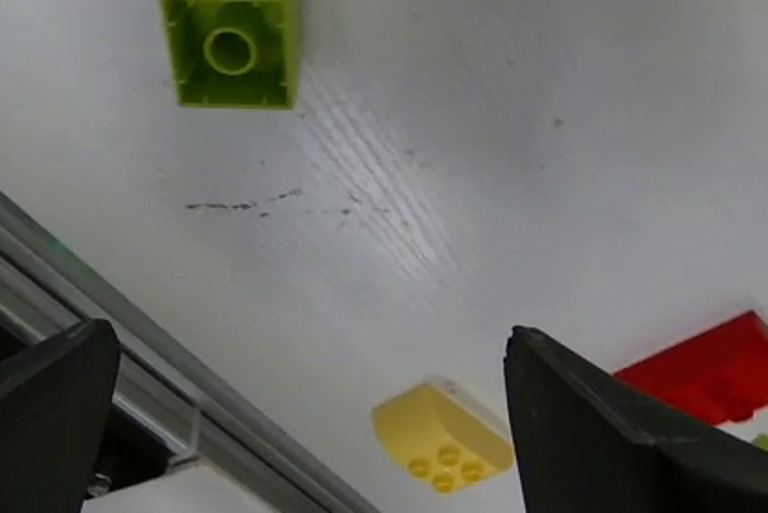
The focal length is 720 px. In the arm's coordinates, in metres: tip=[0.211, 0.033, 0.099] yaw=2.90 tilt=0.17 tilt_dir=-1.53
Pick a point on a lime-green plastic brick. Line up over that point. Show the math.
Lime-green plastic brick: at (230, 15)
Going straight down, the gripper lands at: (327, 111)
Error right in the image ≈ -0.024 m
Error up in the image ≈ 0.037 m
Image right, in the arm's axes = (cos(yaw), sin(yaw)) = (cos(2.90), sin(2.90)) = (-0.971, 0.239)
Image up, in the arm's axes = (-sin(yaw), cos(yaw)) = (-0.239, -0.971)
Move = error right × image right + error up × image up = -0.024 × (-0.971, 0.239) + 0.037 × (-0.239, -0.971) = (0.014, -0.042) m
Target = tip + move = (0.211, 0.033) + (0.014, -0.042) = (0.225, -0.009) m
Length of the move = √(0.014² + (-0.042)²) = 0.044 m
Lined up already (within 0.02 m)? 0.044 ≥ 0.02, so no
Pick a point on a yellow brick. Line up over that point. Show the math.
Yellow brick: at (430, 434)
Going straight down, the gripper lands at: (327, 111)
Error right in the image ≈ 0.043 m
Error up in the image ≈ -0.142 m
Image right, in the arm's axes = (cos(yaw), sin(yaw)) = (cos(2.90), sin(2.90)) = (-0.971, 0.239)
Image up, in the arm's axes = (-sin(yaw), cos(yaw)) = (-0.239, -0.971)
Move = error right × image right + error up × image up = 0.043 × (-0.971, 0.239) + (-0.142) × (-0.239, -0.971) = (-0.008, 0.148) m
Target = tip + move = (0.211, 0.033) + (-0.008, 0.148) = (0.203, 0.181) m
Length of the move = √((-0.008)² + 0.148²) = 0.148 m
Lined up already (within 0.02 m)? 0.148 ≥ 0.02, so no
